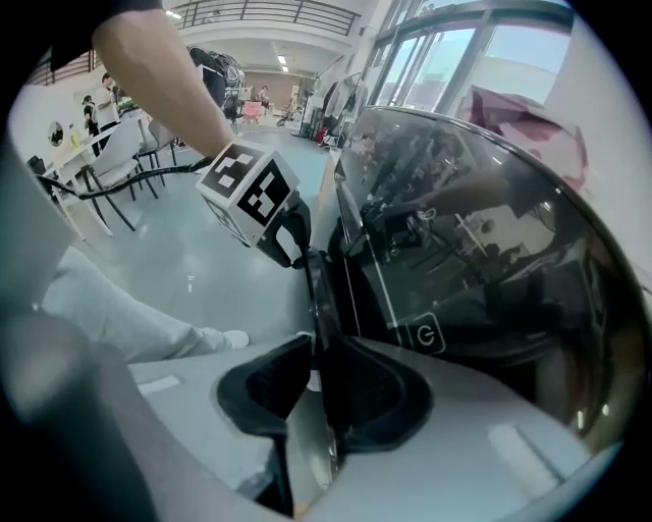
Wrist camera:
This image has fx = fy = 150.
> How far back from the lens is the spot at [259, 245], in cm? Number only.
21.6
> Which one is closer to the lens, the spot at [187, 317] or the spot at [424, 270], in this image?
spot at [424, 270]
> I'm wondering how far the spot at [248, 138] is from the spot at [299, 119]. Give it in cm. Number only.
184.4
